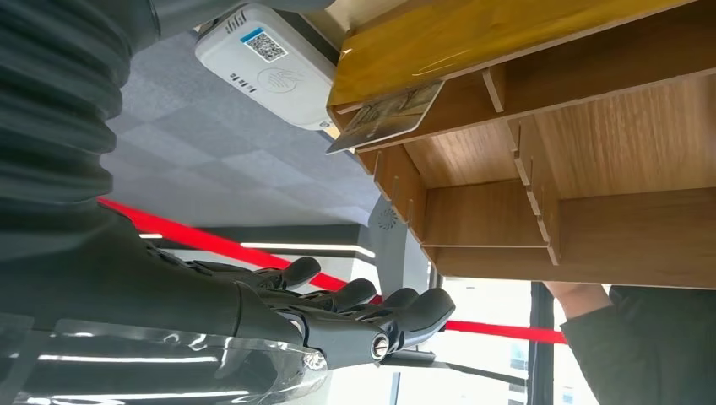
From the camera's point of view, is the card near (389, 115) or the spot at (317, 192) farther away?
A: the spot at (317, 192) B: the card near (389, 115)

A

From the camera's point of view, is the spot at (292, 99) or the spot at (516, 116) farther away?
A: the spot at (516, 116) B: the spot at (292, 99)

B

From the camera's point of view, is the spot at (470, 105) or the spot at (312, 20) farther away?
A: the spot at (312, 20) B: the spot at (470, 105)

A

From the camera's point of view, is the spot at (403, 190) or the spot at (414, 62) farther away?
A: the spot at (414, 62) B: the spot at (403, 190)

B

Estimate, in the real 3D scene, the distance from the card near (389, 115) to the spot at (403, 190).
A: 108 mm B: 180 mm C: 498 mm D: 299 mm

A

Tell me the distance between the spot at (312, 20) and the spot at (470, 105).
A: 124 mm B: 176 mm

A

